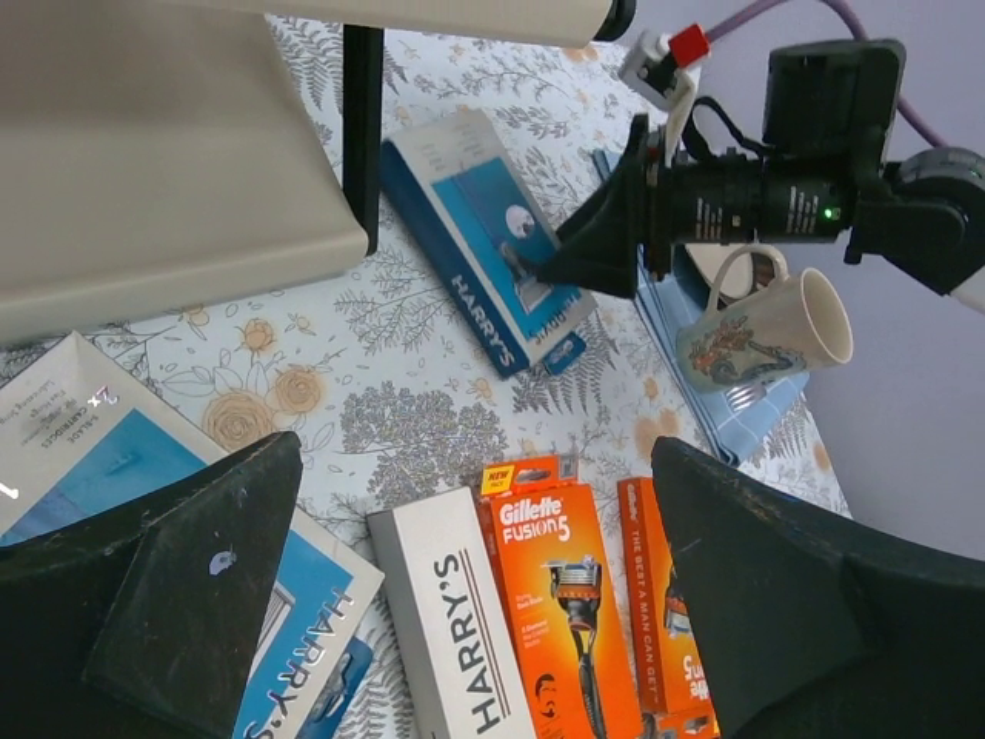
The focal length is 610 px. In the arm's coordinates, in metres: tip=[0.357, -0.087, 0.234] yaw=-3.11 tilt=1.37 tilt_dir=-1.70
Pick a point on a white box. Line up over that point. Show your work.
White box: at (456, 650)
Spot straight below the gripper: (237, 541)
Error right in the image ≈ 0.126 m
Error up in the image ≈ -0.044 m
Image right, in the arm's axes = (cos(yaw), sin(yaw)) = (cos(-3.11), sin(-3.11)) = (-1.000, -0.032)
Image up, in the arm's axes = (-sin(yaw), cos(yaw)) = (0.032, -1.000)
Move = error right · image right + error up · image up = 0.126 · (-1.000, -0.032) + (-0.044) · (0.032, -1.000) = (-0.127, 0.040) m
Goal = tip + move = (0.357, -0.087) + (-0.127, 0.040) = (0.230, -0.047) m
Distance to move = √((-0.127)² + 0.040²) = 0.133 m
Lined up before moving (within 0.02 m)? 0.133 ≥ 0.02, so no
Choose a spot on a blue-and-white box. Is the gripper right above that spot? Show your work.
Blue-and-white box: at (453, 183)
Spot straight below the gripper: (237, 541)
Error right in the image ≈ 0.107 m
Error up in the image ≈ 0.268 m
Image right, in the arm's axes = (cos(yaw), sin(yaw)) = (cos(-3.11), sin(-3.11)) = (-1.000, -0.032)
Image up, in the arm's axes = (-sin(yaw), cos(yaw)) = (0.032, -1.000)
Move = error right · image right + error up · image up = 0.107 · (-1.000, -0.032) + 0.268 · (0.032, -1.000) = (-0.098, -0.271) m
Goal = tip + move = (0.357, -0.087) + (-0.098, -0.271) = (0.259, -0.358) m
Distance to move = √((-0.098)² + (-0.271)²) = 0.288 m
Lined up (within 0.02 m)? 0.288 ≥ 0.02, so no
